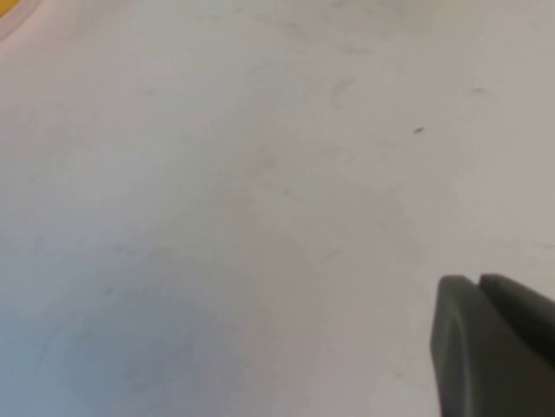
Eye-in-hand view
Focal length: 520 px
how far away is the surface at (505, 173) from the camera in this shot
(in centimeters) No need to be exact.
32cm.

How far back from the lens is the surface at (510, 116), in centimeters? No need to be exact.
33cm.

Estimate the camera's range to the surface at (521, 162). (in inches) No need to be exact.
13in.

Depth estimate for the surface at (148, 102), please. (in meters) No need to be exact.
0.34m.

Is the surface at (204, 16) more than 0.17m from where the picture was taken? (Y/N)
Y.

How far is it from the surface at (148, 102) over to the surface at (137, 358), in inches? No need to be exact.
6in.

